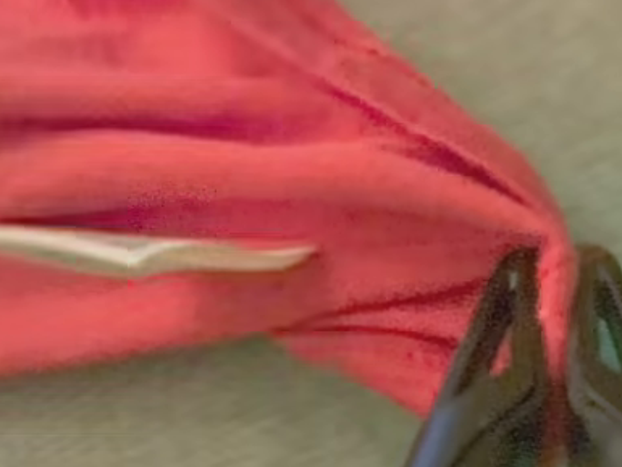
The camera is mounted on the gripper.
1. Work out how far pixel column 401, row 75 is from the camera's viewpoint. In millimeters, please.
That's 140 mm.
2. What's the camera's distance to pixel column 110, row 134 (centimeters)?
Estimated at 16.2 cm.
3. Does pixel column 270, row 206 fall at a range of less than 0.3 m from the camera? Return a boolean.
true
